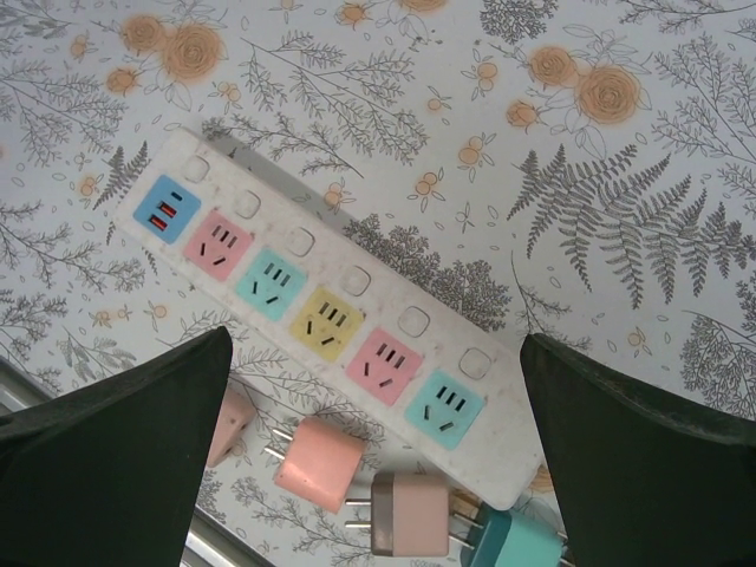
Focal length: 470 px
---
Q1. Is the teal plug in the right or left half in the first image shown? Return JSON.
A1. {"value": "right"}

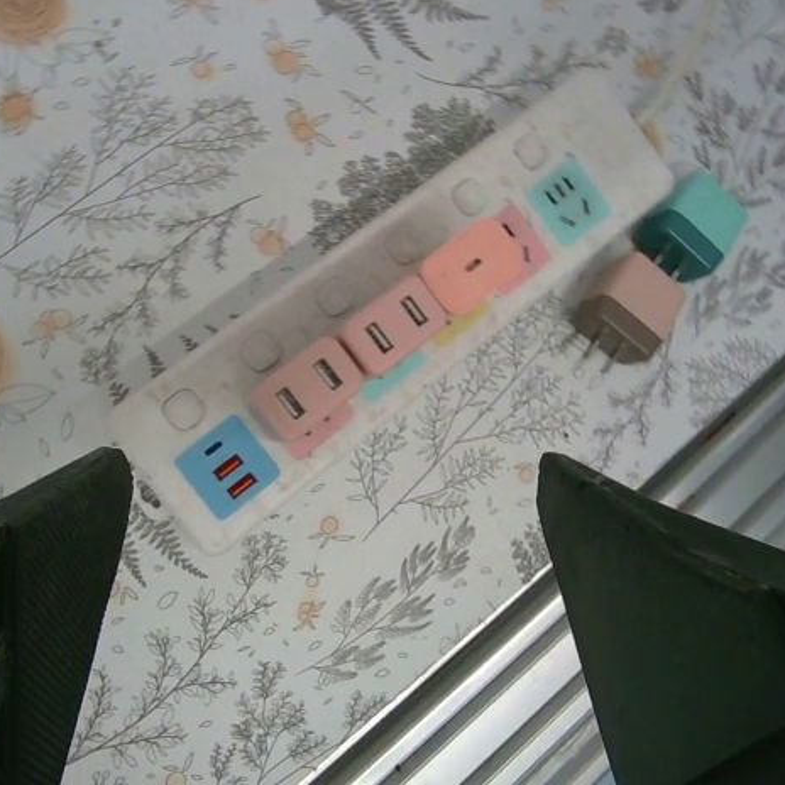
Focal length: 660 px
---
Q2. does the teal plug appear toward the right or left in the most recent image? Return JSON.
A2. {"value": "right"}

